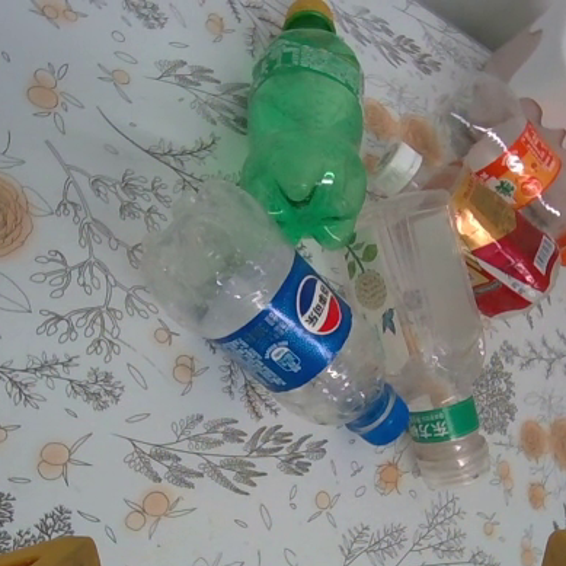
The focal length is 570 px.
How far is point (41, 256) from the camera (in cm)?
24.5
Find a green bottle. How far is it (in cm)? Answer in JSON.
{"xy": [304, 173], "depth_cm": 25.9}
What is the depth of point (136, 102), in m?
0.287
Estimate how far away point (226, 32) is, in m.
0.329
